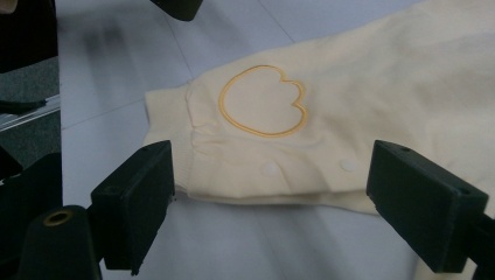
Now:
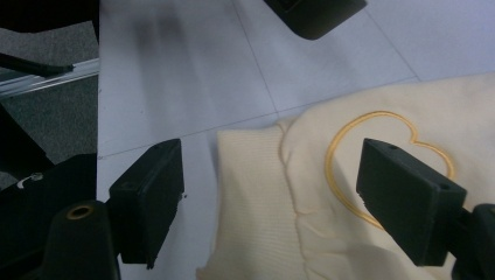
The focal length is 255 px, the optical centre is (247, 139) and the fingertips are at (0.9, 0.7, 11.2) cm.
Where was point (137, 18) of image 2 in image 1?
[86, 31]
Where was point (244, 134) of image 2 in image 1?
[163, 91]
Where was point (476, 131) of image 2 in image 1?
[321, 68]
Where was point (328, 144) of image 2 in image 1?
[221, 88]
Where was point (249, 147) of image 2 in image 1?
[166, 98]
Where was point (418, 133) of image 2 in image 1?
[285, 75]
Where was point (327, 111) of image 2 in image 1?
[221, 70]
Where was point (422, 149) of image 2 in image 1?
[286, 84]
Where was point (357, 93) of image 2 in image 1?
[243, 57]
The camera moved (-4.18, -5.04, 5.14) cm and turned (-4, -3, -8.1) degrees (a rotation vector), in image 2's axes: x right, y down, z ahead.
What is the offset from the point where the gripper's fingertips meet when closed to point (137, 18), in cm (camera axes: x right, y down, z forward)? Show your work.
Match in image 1: (86, 31)
Lens distortion: small
Corrected for the turn = (86, 31) rotated by (4, 3, 8.1) degrees = (117, -8)
Parallax in y = -8 − 18 = -26 px
Pixels from centre = -8 − 139 = -147 px
Depth = (focal length × move down − pixels from centre × move ahead) ÷ parallax = (255 × (-5.04) − (-147) × 5.14) ÷ (-26) = (-1285.2 − (-755.58)) ÷ (-26) = -529.62 ÷ (-26) = 20.4 cm
Right of the camera ≈ -8.9 cm
Down from the camera ≈ -9.9 cm
Offset = (right, down, depth) − fingertips = (-8.9, -9.9, 20.4) − (0.9, 0.7, 11.2) = (-9.8, -10.6, 9.2) cm
Between the fingers? no
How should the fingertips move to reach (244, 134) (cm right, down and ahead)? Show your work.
Match in image 1: (163, 91)
Lens distortion: small
Corrected for the turn = (163, 91) rotated by (4, 3, 8.1) degrees = (185, 63)
Parallax in y = 63 − 134 = -71 px
Pixels from centre = 63 − 139 = -76 px
Depth = (focal length × move down − pixels from centre × move ahead) ÷ parallax = (255 × (-5.04) − (-76) × 5.14) ÷ (-71) = (-1285.2 − (-390.64)) ÷ (-71) = -894.56 ÷ (-71) = 12.6 cm
Right of the camera = (x − centre x) × depth ÷ focal length = (244 − 247) × 12.6 ÷ 255 = -0.1 cm
Down from the camera = (y − centre y) × depth ÷ focal length = (134 − 139) × 12.6 ÷ 255 = -0.2 cm
Offset = (right, down, depth) − fingertips = (-0.1, -0.2, 12.6) − (0.9, 0.7, 11.2) = (-1.0, -0.9, 1.4) cm
Between the fingers? no
